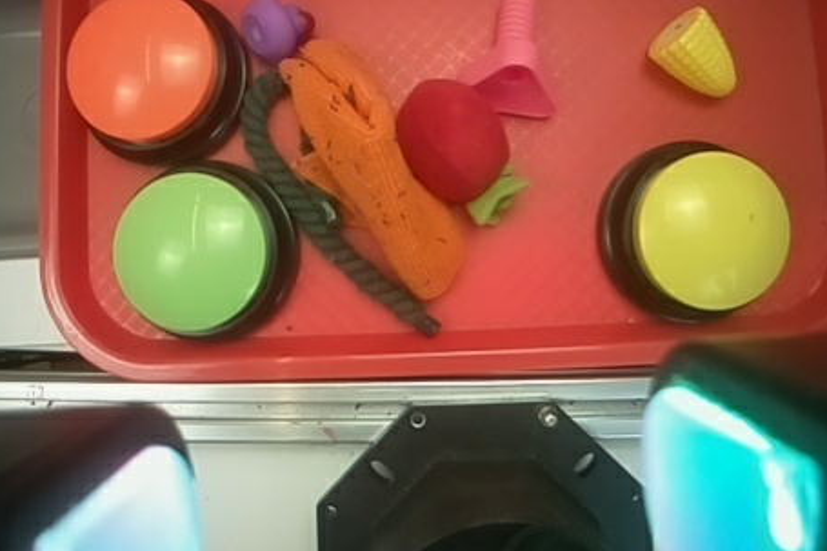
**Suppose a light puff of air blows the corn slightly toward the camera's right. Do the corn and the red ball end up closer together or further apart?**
further apart

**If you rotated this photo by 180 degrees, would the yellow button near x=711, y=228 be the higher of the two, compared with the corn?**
yes

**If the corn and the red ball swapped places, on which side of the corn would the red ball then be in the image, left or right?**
right

